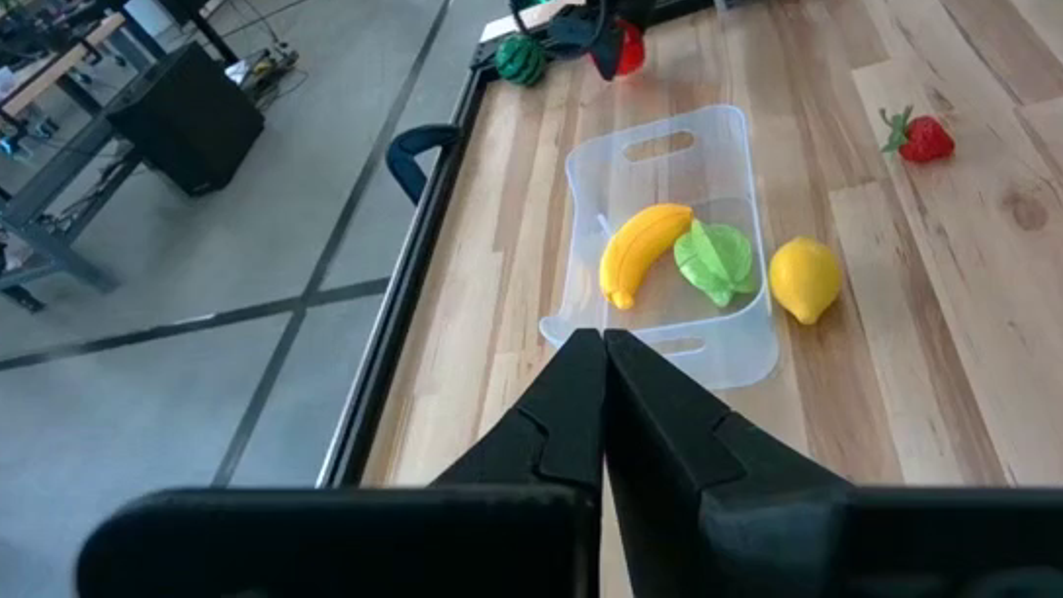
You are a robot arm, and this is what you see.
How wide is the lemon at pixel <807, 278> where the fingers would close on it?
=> The lemon at pixel <807, 278>: about 4.8 cm.
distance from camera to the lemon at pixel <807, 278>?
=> It's roughly 39.3 cm from the lens.
